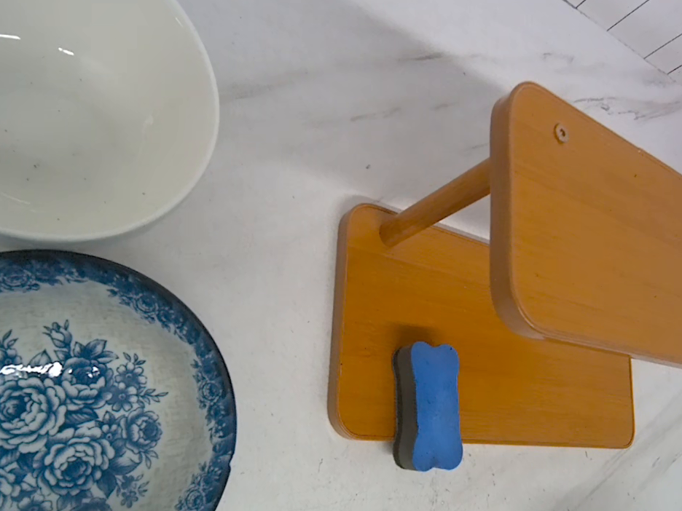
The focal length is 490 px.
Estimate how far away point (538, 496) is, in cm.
37.7
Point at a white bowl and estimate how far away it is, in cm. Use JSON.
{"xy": [4, 63], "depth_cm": 21.1}
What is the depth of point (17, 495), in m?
0.19
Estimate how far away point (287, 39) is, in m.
0.30
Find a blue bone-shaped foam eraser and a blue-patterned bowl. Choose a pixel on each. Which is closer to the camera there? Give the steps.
Blue bone-shaped foam eraser: at (426, 367), depth ~ 28.7 cm
Blue-patterned bowl: at (9, 445), depth ~ 19.2 cm
Depths: 19.2 < 28.7
Closer to the camera: blue-patterned bowl
